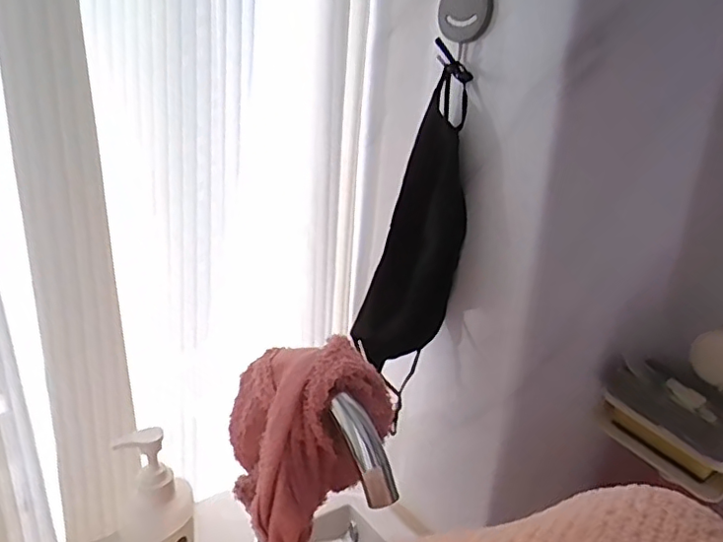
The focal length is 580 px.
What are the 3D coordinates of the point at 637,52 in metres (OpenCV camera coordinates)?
(0.340, -0.269, 0.708)

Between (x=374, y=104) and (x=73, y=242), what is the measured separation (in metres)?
0.34

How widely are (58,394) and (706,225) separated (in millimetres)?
774

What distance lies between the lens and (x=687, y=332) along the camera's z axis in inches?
31.96

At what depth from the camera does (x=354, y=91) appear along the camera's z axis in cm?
62.0

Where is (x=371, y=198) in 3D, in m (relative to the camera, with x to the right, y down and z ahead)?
(0.012, -0.087, 0.689)

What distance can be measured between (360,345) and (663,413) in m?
0.30

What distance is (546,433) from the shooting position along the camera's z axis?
765 mm

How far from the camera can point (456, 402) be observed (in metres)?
0.64

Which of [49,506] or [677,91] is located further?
[677,91]

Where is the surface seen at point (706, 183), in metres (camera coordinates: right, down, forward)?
(0.411, -0.104, 0.684)

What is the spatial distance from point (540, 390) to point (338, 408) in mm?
423

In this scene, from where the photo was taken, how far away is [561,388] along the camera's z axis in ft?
2.44

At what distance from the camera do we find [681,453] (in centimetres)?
55.0

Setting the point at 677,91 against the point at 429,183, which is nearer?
the point at 429,183

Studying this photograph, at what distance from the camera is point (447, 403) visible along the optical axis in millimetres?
644

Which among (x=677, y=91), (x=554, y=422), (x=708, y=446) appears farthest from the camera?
(x=554, y=422)

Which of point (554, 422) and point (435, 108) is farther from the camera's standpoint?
point (554, 422)

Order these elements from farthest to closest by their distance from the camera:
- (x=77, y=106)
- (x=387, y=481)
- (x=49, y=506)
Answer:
(x=49, y=506) → (x=77, y=106) → (x=387, y=481)

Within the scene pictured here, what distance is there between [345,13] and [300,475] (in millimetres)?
432

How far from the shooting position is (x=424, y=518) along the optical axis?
67.0 centimetres

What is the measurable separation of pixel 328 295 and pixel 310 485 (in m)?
0.27

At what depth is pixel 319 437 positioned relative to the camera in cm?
42.5
